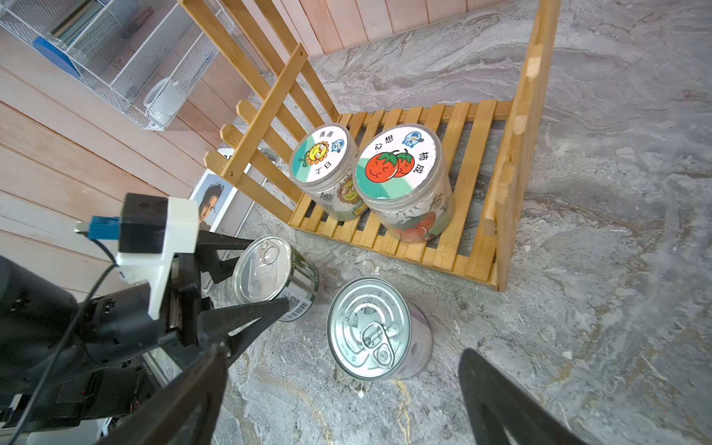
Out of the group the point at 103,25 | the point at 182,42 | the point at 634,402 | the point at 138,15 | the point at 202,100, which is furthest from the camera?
the point at 202,100

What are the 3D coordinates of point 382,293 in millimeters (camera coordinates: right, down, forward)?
(35, 59, 211)

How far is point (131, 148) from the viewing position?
60.4 cm

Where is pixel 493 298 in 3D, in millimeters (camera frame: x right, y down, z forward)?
(147, 71, 239)

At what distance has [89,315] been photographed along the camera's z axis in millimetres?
209

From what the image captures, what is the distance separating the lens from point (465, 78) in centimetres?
37.3

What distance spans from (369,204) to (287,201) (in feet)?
0.858

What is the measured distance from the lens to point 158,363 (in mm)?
437

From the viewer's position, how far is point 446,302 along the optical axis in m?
0.258

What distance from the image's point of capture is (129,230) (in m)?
0.177

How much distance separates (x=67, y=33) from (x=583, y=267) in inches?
33.62

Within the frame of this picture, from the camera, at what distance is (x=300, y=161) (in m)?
0.300

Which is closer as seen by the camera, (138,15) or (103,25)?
(103,25)

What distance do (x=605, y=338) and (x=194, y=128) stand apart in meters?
0.869

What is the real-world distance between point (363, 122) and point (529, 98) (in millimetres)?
303

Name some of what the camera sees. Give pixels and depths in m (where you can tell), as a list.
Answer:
- barcode-labelled pull-ring tin (261, 265)
- purple-labelled tin (374, 332): 0.202 m

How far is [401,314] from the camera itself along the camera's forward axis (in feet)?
0.644

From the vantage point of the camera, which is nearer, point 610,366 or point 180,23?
point 610,366
